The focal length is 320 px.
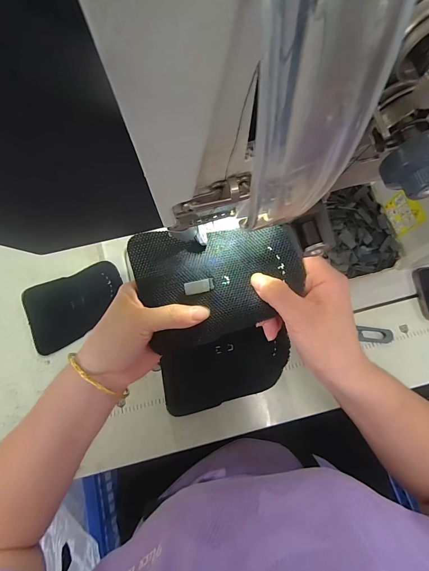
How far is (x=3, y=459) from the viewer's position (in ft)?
0.887

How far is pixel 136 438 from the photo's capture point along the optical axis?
0.406 m

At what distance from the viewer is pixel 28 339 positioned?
0.450 m

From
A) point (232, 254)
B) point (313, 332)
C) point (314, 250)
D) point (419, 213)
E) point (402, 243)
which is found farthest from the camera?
point (402, 243)

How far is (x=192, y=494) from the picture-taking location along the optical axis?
263 mm

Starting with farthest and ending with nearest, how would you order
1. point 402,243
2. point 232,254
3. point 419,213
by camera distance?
point 402,243, point 419,213, point 232,254

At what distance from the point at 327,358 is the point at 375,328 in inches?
8.91

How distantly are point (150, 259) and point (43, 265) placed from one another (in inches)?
11.80

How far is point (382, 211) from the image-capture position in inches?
17.62

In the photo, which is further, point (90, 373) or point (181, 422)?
point (181, 422)

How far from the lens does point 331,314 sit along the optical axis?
25.4 centimetres

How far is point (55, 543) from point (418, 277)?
0.634 m

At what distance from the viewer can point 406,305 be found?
1.477 feet

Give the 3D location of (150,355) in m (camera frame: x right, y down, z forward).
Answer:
(-0.056, 0.061, 0.278)

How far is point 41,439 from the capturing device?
0.264 meters

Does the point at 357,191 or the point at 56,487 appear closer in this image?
the point at 56,487

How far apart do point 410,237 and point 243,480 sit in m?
0.354

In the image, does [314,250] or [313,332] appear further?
[313,332]

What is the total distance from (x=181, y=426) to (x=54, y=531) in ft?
0.853

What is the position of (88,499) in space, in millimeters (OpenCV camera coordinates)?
(-202, 344, 510)

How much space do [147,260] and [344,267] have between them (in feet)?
0.911

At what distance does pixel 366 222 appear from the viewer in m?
0.438

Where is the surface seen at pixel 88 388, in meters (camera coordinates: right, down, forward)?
(-0.104, 0.085, 0.262)
